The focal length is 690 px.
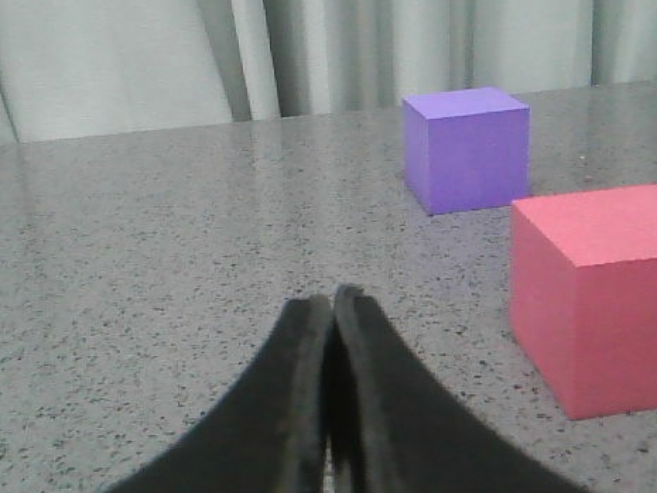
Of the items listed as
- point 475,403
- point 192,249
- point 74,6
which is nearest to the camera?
point 475,403

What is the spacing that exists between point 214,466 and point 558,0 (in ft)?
2.15

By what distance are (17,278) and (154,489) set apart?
1.139 feet

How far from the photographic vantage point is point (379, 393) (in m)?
0.09

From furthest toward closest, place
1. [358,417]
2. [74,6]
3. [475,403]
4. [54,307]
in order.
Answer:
[74,6] > [54,307] > [475,403] > [358,417]

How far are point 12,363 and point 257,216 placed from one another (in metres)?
0.17

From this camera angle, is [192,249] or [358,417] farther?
[192,249]

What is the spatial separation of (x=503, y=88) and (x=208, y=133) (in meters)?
0.29

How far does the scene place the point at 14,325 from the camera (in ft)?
1.10

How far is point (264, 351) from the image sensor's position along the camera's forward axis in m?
0.10

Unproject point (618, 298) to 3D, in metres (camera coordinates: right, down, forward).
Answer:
(0.094, 0.017, 0.228)

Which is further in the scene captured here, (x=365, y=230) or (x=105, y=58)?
(x=105, y=58)

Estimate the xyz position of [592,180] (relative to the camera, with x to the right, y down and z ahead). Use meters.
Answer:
(0.170, -0.043, 0.447)

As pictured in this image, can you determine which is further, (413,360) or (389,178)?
(389,178)

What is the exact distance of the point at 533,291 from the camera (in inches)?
10.40

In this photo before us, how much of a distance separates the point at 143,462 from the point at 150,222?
210mm

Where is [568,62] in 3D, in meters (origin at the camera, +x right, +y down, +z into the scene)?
(0.231, -0.177, 0.657)

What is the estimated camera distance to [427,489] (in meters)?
0.07

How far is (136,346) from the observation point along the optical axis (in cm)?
30.9

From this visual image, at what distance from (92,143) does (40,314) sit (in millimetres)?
305

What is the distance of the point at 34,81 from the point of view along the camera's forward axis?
620 mm

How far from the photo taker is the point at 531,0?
0.64 metres

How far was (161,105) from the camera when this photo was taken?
63.6 cm
